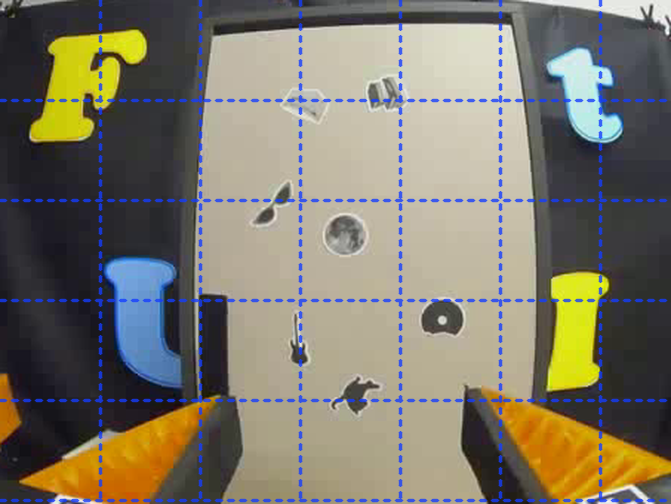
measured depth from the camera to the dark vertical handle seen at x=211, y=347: 428 mm
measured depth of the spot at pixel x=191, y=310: 435 mm
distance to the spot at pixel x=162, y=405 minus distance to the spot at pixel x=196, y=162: 451 mm
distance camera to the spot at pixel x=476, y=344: 414 mm
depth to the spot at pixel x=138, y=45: 944 mm
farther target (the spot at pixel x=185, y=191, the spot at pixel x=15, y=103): the spot at pixel x=15, y=103
